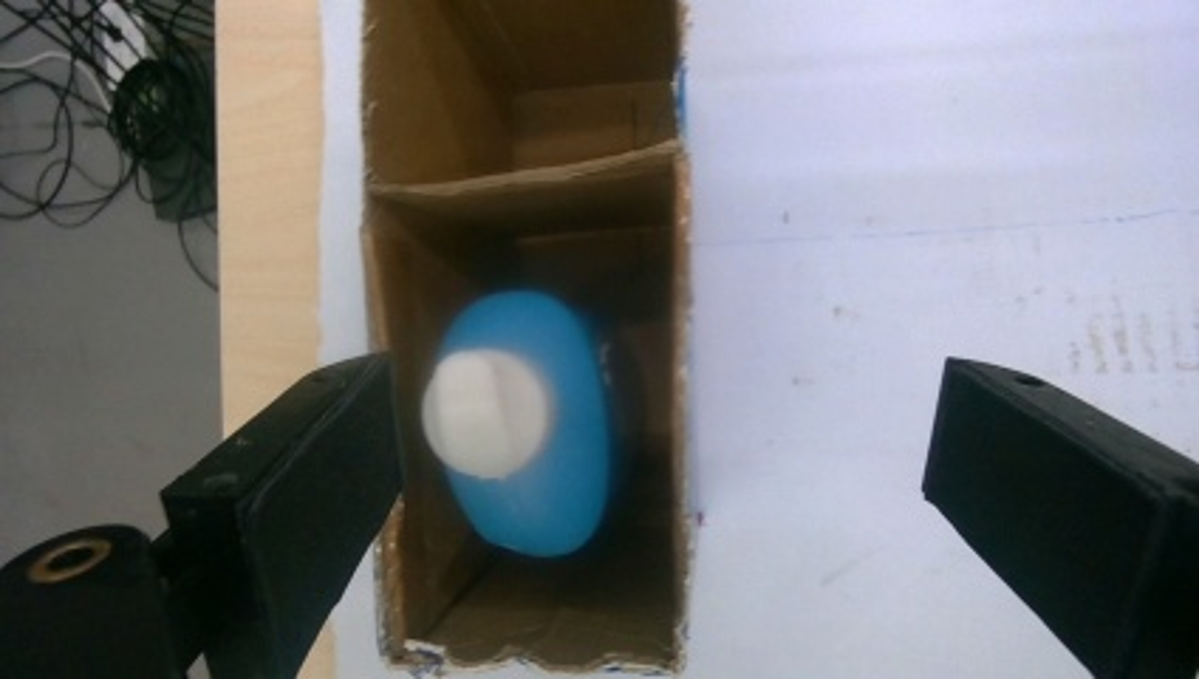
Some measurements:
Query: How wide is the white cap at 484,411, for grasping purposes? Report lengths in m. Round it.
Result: 0.03 metres
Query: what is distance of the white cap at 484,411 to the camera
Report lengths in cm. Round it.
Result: 14 centimetres
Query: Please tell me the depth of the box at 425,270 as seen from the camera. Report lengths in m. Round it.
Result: 0.21 metres
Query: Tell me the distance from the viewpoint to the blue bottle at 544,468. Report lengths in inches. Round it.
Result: 6 inches
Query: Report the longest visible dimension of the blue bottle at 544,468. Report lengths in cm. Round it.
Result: 8 centimetres
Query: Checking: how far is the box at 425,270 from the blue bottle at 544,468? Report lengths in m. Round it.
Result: 0.09 metres
